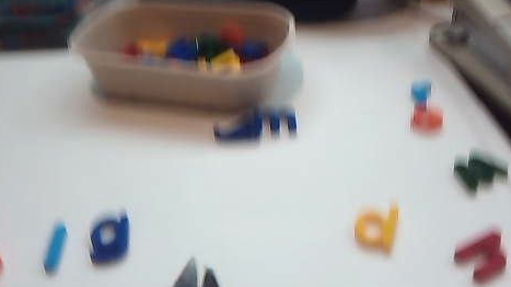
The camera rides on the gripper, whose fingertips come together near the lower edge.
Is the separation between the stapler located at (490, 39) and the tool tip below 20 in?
Yes

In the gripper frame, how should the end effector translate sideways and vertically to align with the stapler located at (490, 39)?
7.8 in to the right / 3.7 in down

